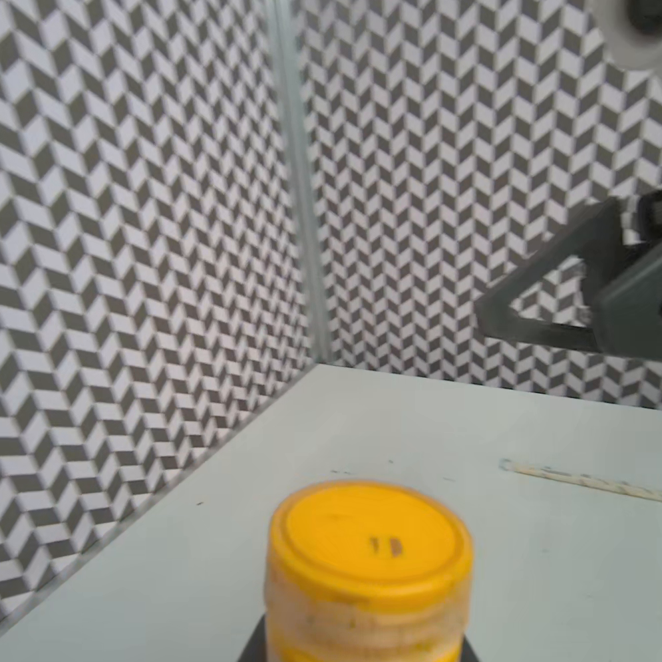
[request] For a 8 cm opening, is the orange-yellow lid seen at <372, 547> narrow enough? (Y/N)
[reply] Y.
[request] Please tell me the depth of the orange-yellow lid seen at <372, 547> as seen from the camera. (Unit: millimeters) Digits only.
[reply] 70
